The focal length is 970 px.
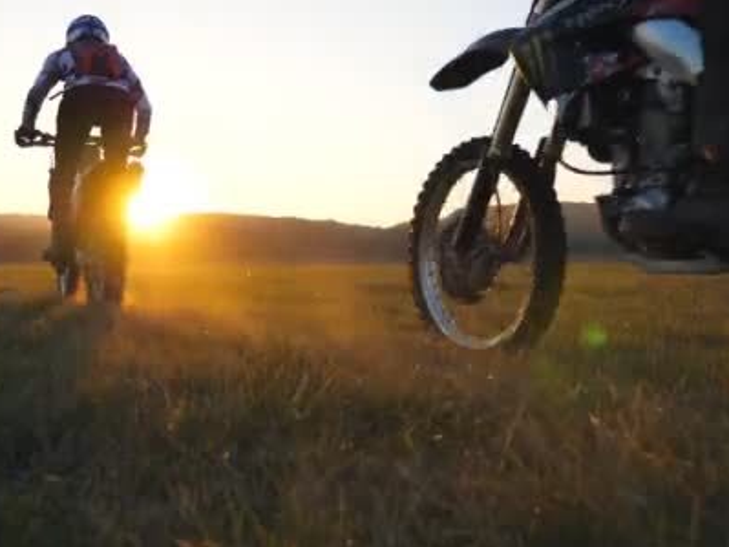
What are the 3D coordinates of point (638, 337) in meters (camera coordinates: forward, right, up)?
(5.47, 1.56, -0.36)

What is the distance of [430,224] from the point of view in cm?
523

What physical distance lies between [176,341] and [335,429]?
102 inches

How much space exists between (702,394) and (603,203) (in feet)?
3.40

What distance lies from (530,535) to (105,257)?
705 cm

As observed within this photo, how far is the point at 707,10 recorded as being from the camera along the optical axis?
119 inches

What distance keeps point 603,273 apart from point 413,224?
1595 centimetres

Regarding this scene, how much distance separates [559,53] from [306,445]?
2385 mm

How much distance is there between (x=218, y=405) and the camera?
8.98 feet

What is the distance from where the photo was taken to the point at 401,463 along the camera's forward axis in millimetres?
2216

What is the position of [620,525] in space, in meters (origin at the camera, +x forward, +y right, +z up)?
(1.67, 0.44, -0.44)

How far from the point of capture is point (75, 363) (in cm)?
389

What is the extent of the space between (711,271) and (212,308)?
19.1 ft

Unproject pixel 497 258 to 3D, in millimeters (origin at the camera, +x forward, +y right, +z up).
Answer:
(4848, 670, 73)

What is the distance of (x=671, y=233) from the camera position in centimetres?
316

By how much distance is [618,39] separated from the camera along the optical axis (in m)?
3.97

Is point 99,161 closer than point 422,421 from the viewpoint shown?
No

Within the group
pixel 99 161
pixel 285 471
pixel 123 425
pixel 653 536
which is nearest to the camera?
pixel 653 536

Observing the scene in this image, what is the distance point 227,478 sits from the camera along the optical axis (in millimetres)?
2098

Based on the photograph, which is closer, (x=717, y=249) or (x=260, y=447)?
(x=260, y=447)

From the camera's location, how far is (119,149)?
27.2ft

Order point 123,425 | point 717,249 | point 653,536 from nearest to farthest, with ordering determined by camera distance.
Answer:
point 653,536, point 123,425, point 717,249

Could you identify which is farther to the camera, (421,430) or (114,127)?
(114,127)
